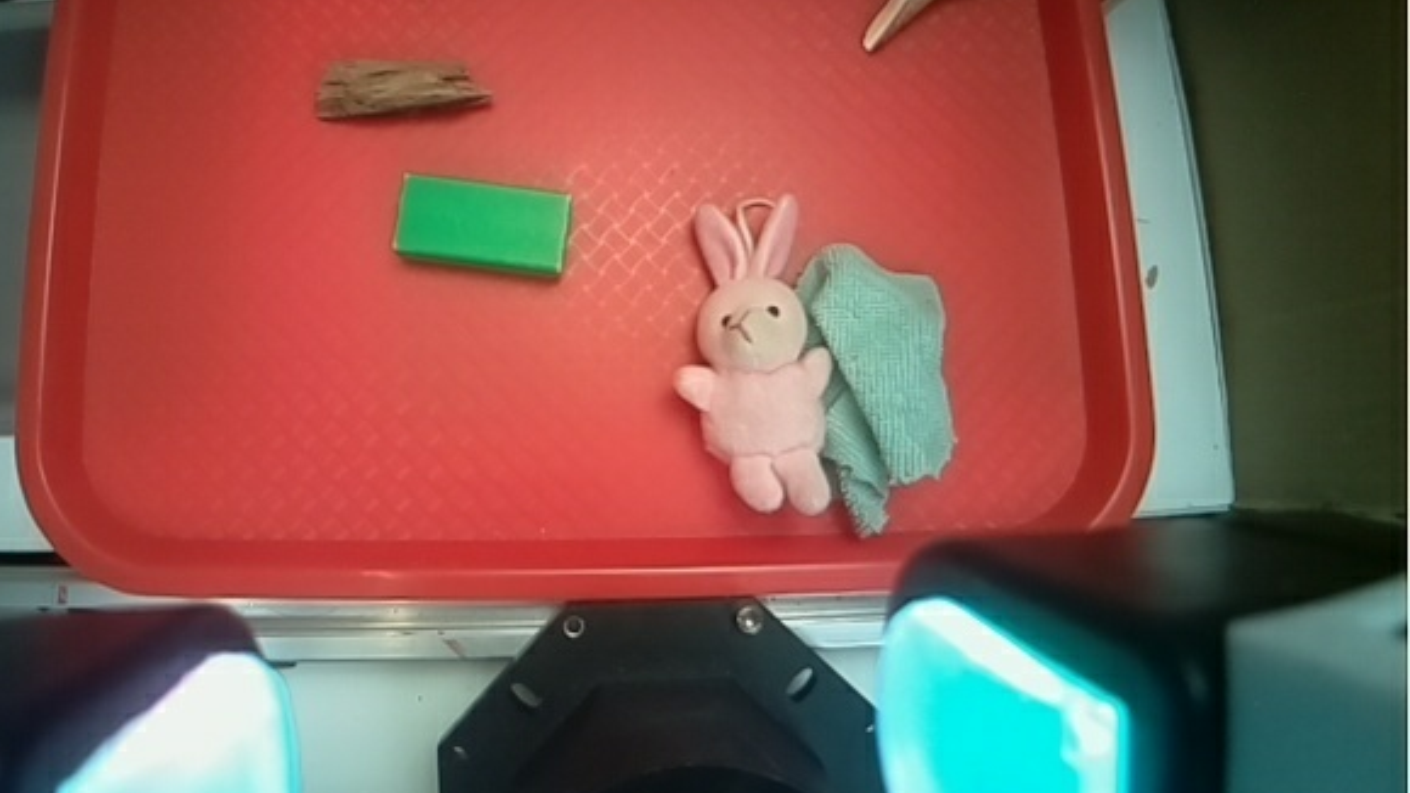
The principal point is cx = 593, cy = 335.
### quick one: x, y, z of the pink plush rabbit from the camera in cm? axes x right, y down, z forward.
5.7, 2.0, 27.4

